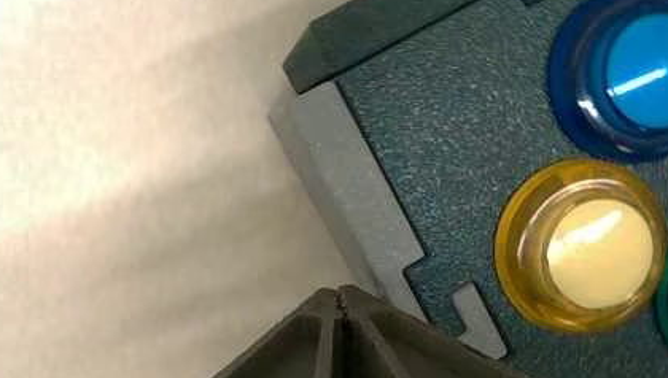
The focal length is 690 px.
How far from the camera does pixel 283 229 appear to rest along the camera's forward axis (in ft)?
0.68

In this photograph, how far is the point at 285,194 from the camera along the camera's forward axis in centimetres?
20.5

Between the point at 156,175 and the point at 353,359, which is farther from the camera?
the point at 156,175

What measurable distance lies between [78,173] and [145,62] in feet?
0.12

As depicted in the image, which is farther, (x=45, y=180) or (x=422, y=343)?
(x=45, y=180)

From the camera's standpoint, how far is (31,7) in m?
0.19

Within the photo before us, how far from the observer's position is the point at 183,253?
0.666ft

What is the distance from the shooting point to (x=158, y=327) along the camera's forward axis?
204 millimetres

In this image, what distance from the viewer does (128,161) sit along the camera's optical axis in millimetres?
198

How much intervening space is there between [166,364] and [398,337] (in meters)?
0.12

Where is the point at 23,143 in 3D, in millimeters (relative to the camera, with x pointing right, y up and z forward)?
(-89, 13, 193)

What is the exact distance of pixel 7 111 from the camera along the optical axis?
7.54 inches

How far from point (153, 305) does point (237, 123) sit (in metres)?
0.06

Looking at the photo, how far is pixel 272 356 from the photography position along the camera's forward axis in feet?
0.33

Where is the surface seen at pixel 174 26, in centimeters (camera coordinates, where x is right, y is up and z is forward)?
(-4.6, 4.7, 19.6)

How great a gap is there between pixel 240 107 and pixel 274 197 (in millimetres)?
29

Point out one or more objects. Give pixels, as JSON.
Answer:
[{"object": "yellow button", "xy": [587, 251]}]

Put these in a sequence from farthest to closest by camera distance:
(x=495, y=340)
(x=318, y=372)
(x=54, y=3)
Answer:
(x=54, y=3), (x=495, y=340), (x=318, y=372)
